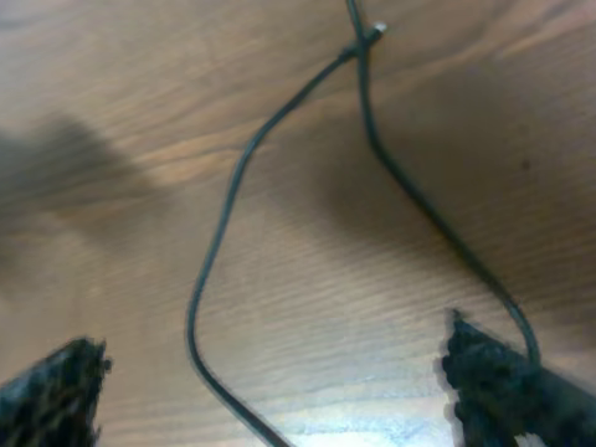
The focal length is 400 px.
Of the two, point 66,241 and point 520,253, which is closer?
point 520,253

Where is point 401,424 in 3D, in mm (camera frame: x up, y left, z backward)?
(-105, -54, -215)

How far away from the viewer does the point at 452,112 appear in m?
0.244

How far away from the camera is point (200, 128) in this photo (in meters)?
0.283

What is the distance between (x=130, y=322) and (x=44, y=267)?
9.2 cm

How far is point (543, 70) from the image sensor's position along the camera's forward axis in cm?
23.7

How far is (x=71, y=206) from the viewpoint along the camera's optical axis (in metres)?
0.296

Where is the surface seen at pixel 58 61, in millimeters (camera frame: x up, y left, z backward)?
(142, 209, -332)

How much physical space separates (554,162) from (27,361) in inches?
14.29

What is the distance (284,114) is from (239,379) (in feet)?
0.561

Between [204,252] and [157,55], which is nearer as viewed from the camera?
[204,252]

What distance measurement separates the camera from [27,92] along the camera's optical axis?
0.333 m

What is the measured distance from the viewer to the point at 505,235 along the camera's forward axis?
22.4 cm

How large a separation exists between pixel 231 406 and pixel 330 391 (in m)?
0.061

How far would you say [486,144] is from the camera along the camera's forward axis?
0.236 metres

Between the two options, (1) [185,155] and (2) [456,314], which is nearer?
(2) [456,314]

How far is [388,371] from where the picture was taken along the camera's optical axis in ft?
0.729
